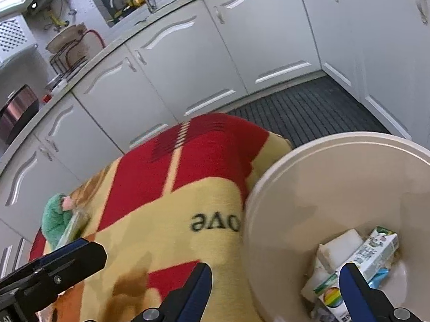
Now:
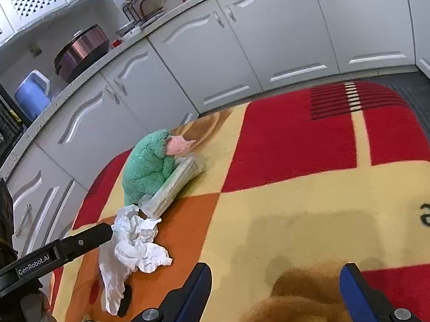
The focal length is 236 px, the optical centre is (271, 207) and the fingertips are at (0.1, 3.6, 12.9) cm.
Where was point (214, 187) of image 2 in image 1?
[94, 229]
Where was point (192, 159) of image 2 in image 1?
[79, 211]
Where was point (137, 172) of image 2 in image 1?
[48, 226]
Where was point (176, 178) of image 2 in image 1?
[71, 227]
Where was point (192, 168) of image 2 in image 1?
[79, 218]
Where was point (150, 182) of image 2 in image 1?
[58, 232]
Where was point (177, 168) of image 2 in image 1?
[71, 220]
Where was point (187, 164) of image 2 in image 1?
[76, 216]
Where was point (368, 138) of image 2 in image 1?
[176, 169]
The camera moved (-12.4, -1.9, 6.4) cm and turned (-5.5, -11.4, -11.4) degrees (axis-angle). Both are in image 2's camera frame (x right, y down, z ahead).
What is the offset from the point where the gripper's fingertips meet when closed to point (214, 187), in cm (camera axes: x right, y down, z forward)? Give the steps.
In image 1: (94, 229)
Lens distortion: too large to triangulate
Estimated depth ≈ 22.0 cm
Right of the camera = (x − centre x) × depth ÷ focal length = (214 − 271) × 22.0 ÷ 236 = -5.3 cm
Down from the camera = (y − centre y) × depth ÷ focal length = (187 − 207) × 22.0 ÷ 236 = -1.9 cm
From the fingertips = (right, down, depth) − fingertips = (-5.3, -1.9, 22.0) − (0.1, 3.6, 12.9) = (-5.4, -5.5, 9.1) cm
Would the fingertips close on that exact spot? no
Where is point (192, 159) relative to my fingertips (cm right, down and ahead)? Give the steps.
In image 1: (79, 211)
Lens distortion: too large to triangulate
Estimated depth ≈ 22.2 cm
Right of the camera ≈ -7.9 cm
Down from the camera ≈ -4.8 cm
From the fingertips = (right, down, depth) − fingertips = (-7.9, -4.8, 22.2) − (0.1, 3.6, 12.9) = (-8.0, -8.4, 9.3) cm
Would the fingertips close on that exact spot? no
